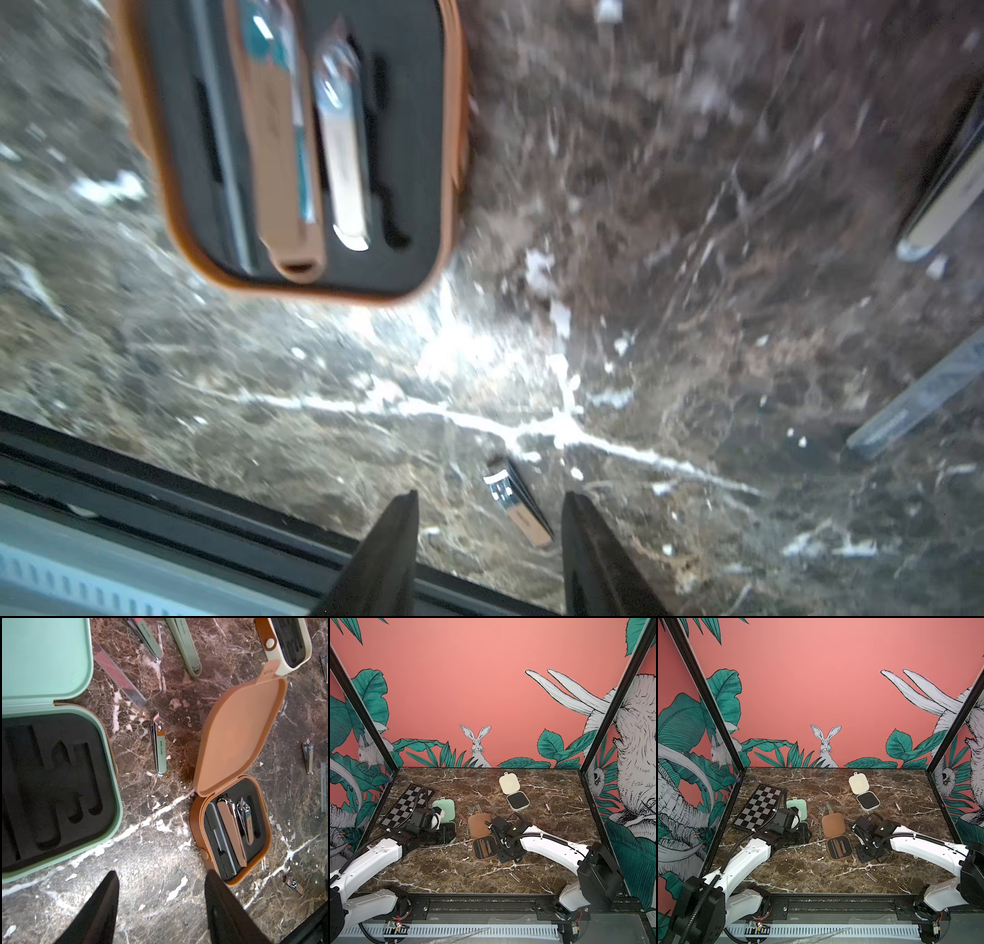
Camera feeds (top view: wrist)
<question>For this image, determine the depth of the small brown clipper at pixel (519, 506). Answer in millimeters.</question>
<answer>178</answer>
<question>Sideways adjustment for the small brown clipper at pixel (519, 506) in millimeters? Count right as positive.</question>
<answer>+15</answer>
